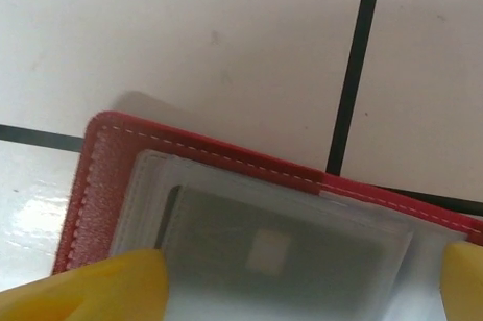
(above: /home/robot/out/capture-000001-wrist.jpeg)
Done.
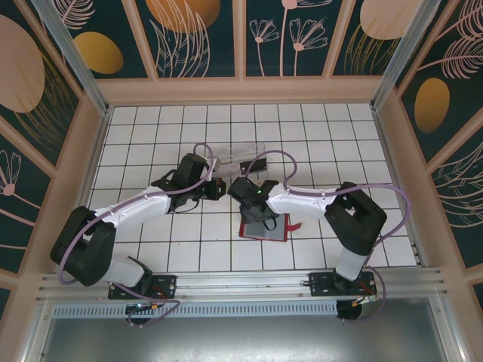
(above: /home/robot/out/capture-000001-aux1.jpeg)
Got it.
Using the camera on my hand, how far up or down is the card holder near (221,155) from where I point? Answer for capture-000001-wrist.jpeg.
20 mm up
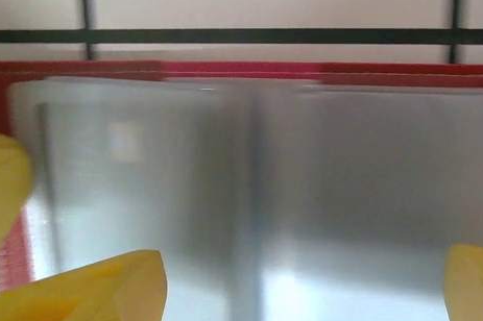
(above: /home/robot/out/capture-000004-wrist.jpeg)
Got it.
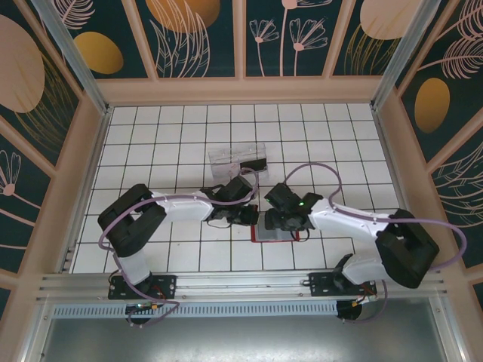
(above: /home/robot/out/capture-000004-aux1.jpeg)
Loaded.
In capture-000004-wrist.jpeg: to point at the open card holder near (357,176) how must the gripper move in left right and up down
14 mm to the right / 11 mm up
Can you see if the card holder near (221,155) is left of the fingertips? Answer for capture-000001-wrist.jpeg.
Yes
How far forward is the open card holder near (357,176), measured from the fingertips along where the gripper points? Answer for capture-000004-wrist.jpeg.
21 mm
